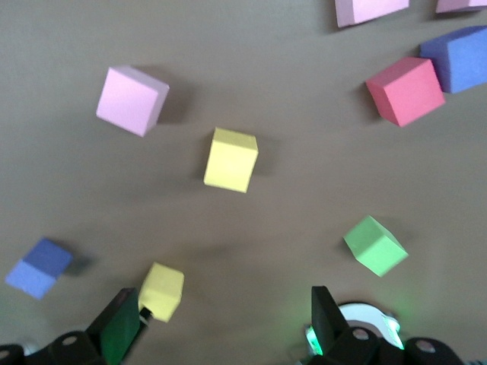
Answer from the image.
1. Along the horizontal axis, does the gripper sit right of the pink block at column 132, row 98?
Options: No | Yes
Yes
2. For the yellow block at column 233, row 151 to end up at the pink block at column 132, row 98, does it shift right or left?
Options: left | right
left
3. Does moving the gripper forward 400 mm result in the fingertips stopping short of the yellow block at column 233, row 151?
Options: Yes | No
No
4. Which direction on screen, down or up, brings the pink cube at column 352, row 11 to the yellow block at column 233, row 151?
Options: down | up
down
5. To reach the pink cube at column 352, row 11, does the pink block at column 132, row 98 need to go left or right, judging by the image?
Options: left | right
right
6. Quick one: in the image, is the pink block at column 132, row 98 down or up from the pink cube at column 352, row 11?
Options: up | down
down
